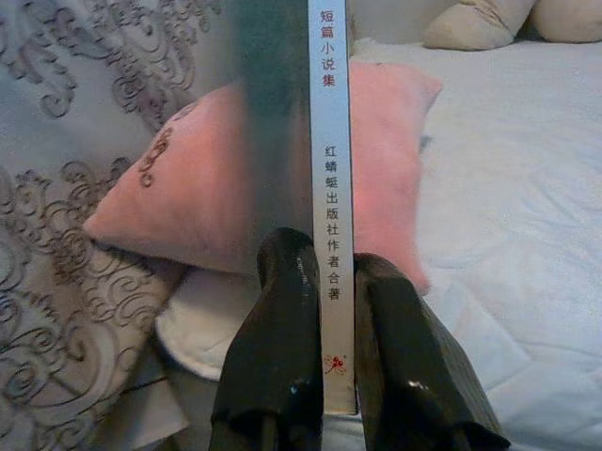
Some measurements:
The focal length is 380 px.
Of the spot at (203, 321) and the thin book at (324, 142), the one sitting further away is the spot at (203, 321).
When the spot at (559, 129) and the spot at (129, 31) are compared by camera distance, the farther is the spot at (559, 129).
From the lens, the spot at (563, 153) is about 51.9cm away.
